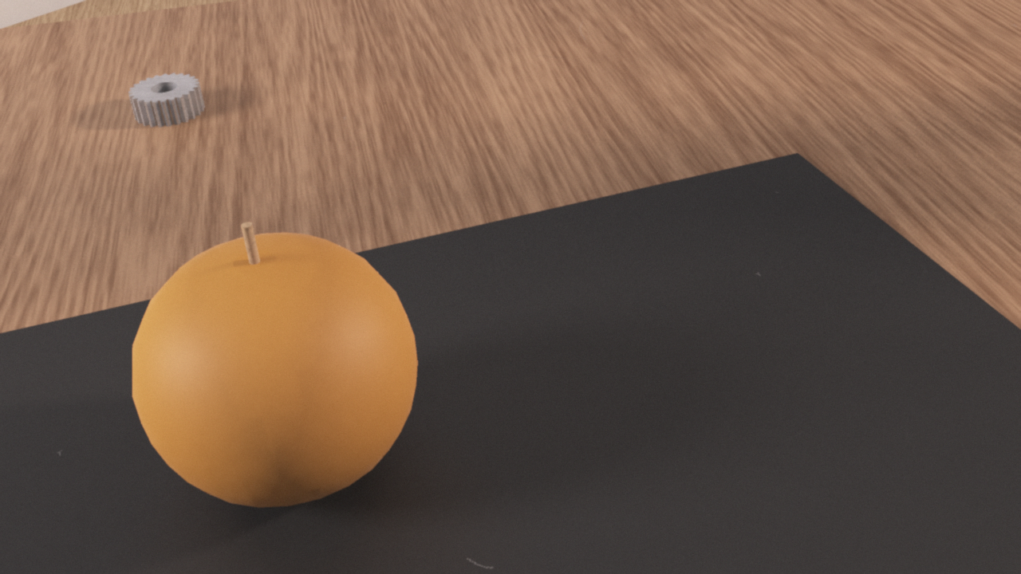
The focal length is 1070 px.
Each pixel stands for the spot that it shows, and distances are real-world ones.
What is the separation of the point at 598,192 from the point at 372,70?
0.511 feet

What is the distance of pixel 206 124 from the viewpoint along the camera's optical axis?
1.510ft

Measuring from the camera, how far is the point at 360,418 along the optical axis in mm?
246

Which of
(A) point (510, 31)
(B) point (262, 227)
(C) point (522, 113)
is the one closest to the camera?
(B) point (262, 227)

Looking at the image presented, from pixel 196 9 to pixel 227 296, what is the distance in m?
0.382

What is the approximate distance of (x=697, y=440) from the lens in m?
0.286

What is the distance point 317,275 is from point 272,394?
31mm

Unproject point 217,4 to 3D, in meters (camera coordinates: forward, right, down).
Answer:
(0.582, -0.160, -0.154)

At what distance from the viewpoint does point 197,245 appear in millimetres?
380

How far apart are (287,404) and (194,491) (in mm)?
62

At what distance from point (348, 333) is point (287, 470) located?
0.112 feet

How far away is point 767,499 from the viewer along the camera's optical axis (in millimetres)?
268

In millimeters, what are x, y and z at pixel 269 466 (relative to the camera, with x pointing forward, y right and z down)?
(241, -54, 41)

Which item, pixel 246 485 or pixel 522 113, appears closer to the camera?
pixel 246 485

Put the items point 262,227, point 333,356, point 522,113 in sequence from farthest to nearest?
point 522,113 → point 262,227 → point 333,356

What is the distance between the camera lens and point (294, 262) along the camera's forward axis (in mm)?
251

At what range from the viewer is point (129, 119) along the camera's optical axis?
468mm

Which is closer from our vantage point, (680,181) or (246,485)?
(246,485)

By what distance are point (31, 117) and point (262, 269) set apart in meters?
0.284

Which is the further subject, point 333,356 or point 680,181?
point 680,181

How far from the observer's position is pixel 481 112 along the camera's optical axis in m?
0.458

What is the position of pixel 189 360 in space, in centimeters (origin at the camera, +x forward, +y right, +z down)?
(23.7, -7.1, 1.6)

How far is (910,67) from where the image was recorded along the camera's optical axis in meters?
0.475
